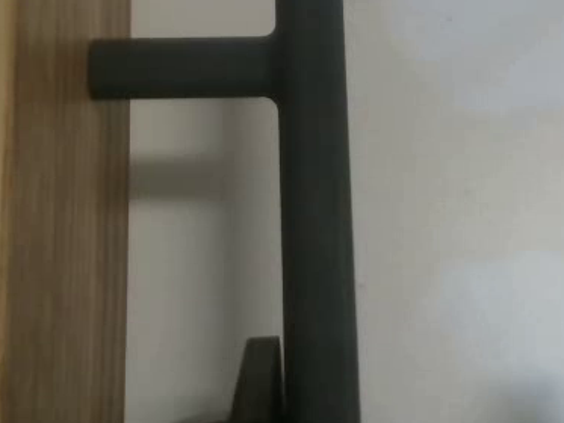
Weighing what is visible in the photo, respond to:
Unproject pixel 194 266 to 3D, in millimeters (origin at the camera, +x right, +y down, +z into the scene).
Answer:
(-25, 16, 258)

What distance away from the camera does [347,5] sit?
278 mm

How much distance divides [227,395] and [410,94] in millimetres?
102

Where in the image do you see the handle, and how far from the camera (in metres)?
(319, 188), 0.158 metres

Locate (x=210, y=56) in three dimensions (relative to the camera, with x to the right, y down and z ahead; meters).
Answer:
(-0.013, -0.029, 0.169)

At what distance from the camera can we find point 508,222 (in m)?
0.261

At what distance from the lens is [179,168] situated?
0.265 metres

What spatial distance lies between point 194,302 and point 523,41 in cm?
12.6

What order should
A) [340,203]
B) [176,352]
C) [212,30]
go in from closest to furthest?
[340,203] → [176,352] → [212,30]

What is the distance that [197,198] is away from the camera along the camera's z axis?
0.263 meters

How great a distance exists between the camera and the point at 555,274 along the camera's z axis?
0.845ft

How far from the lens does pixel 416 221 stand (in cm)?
26.1

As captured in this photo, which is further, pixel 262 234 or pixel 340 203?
pixel 262 234

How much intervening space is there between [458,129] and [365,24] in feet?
0.141

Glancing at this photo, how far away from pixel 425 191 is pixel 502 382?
0.190ft

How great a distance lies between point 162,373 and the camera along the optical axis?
0.825 feet

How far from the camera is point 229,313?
0.255 metres

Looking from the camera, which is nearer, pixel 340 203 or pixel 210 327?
pixel 340 203
